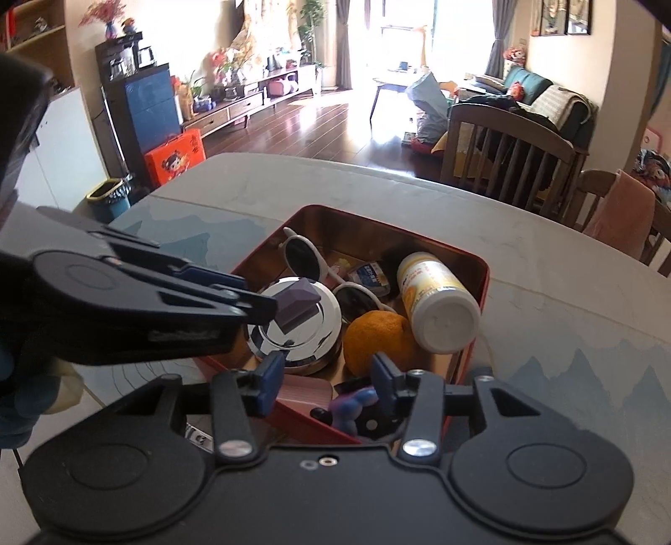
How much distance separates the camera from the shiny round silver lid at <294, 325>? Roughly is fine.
224 mm
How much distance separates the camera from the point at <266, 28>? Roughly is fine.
2538 mm
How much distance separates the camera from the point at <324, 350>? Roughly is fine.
215 mm
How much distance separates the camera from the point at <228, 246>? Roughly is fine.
347 mm
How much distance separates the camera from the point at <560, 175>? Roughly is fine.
753 mm
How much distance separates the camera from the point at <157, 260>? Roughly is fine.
159 mm
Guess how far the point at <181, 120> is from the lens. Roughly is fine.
2030 mm
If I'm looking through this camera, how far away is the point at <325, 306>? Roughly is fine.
230 mm
